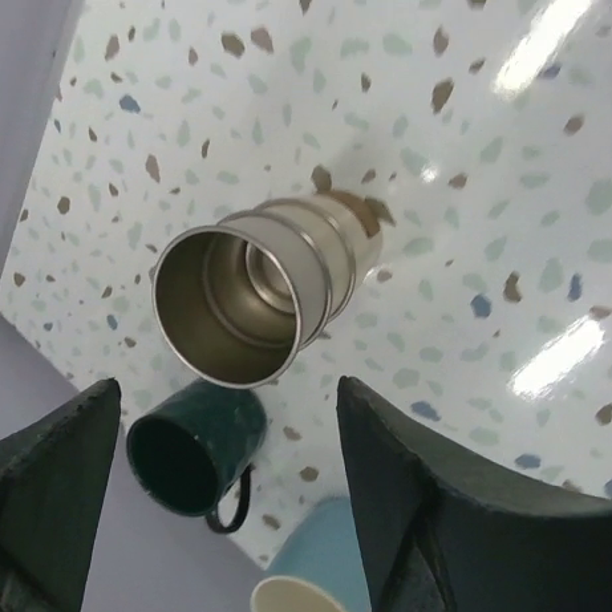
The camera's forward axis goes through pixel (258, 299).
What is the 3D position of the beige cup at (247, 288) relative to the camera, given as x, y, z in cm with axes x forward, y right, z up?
(30.6, -0.6, 0.6)

